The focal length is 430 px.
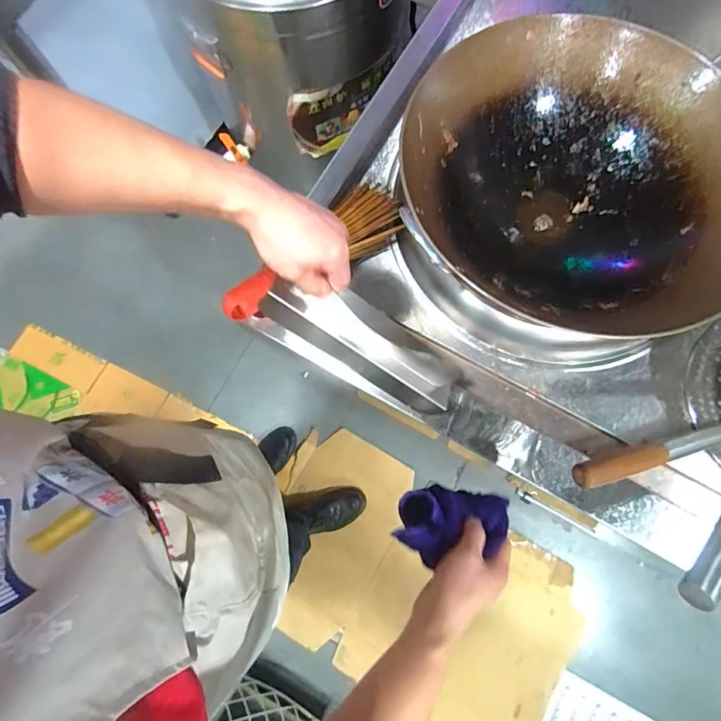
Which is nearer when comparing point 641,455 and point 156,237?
point 641,455

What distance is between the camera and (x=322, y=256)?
399mm

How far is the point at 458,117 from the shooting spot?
646 mm

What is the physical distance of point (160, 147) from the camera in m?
0.34

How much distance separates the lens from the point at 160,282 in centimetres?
146.0

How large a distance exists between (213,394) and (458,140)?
109.0cm

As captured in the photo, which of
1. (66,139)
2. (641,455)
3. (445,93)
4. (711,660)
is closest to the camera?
(66,139)

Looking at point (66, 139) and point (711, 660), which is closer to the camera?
point (66, 139)

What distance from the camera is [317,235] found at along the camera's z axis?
0.39 meters

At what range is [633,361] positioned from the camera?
2.168 feet

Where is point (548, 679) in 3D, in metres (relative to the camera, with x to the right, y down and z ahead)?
(0.549, 0.927, 1.265)

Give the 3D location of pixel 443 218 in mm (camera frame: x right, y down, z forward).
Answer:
(122, -209, 629)

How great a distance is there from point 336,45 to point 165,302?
953mm

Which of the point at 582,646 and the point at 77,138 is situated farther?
the point at 582,646

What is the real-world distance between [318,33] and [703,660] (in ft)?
6.11

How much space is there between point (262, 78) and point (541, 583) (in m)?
1.58

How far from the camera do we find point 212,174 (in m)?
0.35

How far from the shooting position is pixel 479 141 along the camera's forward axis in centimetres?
68.1

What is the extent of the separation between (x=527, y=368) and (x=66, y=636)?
610 mm

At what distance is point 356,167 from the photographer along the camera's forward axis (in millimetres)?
731

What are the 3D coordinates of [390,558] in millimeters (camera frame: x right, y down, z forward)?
(93, 606, 1343)

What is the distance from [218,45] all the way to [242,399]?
3.093 ft

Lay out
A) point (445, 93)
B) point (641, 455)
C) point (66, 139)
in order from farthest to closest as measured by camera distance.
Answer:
point (445, 93) > point (641, 455) > point (66, 139)
